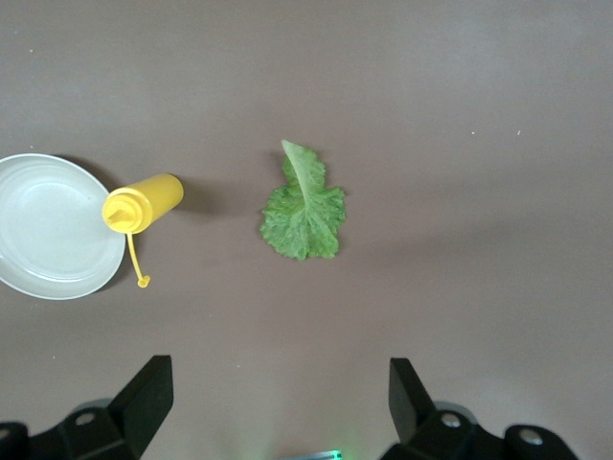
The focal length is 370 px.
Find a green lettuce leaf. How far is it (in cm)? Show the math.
Pixel: (303, 213)
Opposite edges: (292, 257), (320, 161)
Apparent size = √((320 − 292)² + (257 − 161)²) = 100 px
True size ≈ 13.9 cm
Depth = focal length × true size / apparent size = 370 × 13.9 / 100 = 51.4 cm
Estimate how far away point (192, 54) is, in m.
0.46
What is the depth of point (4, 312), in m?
0.53
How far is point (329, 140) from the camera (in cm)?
49.5
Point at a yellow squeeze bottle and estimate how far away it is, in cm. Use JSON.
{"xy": [132, 206], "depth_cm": 35.5}
